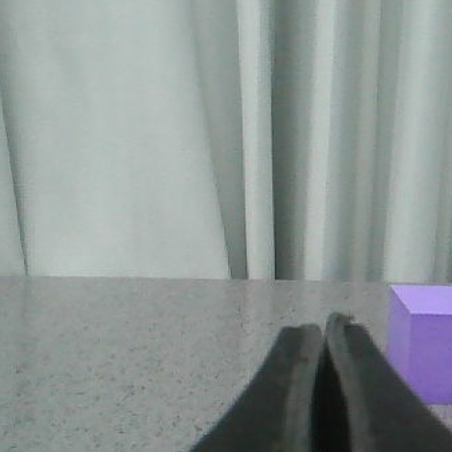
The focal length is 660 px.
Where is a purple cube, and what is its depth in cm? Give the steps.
Position in the image: (445, 329)
Edge pixels: (445, 403), (448, 286)
Size in pixels = sqrt((448 - 445)^2 + (403 - 286)^2) = 117 px
Actual size ≈ 7.8 cm
Distance = focal length * actual size / size in pixels = 660 * 7.8 / 117 = 44.0 cm
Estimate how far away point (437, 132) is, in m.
0.667
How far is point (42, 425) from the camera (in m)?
0.370
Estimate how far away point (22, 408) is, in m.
0.390
